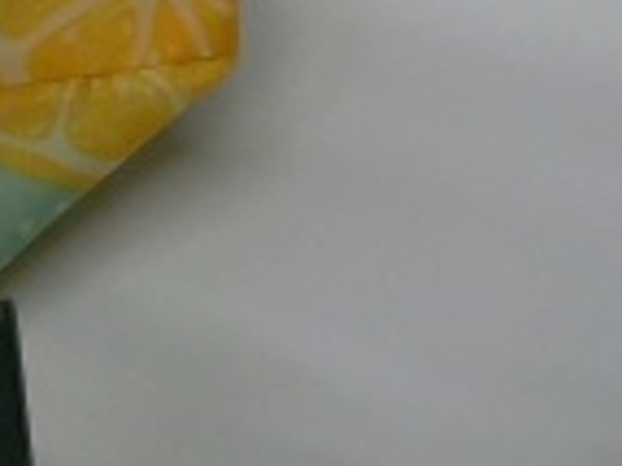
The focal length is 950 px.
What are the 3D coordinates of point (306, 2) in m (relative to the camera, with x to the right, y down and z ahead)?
(0.000, -0.037, 0.156)

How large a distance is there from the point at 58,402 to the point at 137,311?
0.016m

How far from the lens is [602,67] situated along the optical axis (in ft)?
0.495

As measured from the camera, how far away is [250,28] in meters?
0.153

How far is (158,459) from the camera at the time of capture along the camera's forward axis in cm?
11.8

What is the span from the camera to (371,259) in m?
0.132

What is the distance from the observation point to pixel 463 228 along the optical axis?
5.33 inches

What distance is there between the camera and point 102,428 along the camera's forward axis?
4.71 inches

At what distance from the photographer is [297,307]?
129mm

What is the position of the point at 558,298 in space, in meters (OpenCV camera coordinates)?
(0.035, 0.009, 0.131)

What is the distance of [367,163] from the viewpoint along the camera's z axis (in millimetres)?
140

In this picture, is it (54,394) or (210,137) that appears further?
(210,137)

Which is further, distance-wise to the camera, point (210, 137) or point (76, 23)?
point (210, 137)

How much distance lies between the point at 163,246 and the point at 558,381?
0.057 metres

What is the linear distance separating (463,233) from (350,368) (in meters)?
0.026

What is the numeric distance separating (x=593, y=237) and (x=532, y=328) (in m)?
0.018

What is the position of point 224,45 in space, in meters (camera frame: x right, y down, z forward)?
(-0.011, -0.024, 0.122)

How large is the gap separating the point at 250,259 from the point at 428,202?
0.027m

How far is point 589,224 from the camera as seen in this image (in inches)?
5.37

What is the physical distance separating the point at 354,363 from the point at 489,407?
0.061 ft
